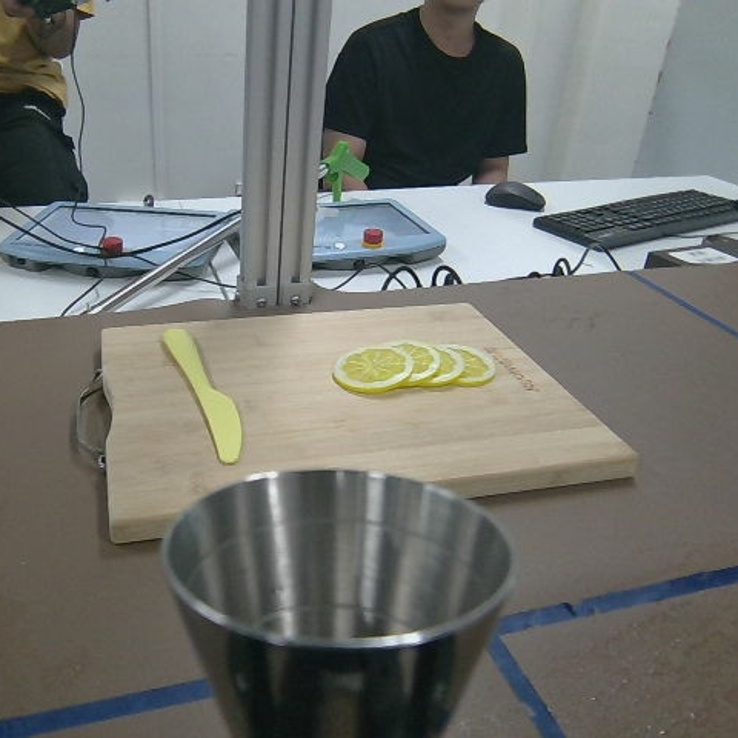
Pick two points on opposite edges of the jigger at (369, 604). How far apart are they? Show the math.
Real size ≈ 4.5 cm
Edge pixels: (179, 604), (503, 604)
Size in pixels = 503 - 179 = 324 px
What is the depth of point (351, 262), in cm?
101.6
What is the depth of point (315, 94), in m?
0.574
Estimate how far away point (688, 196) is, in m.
1.359
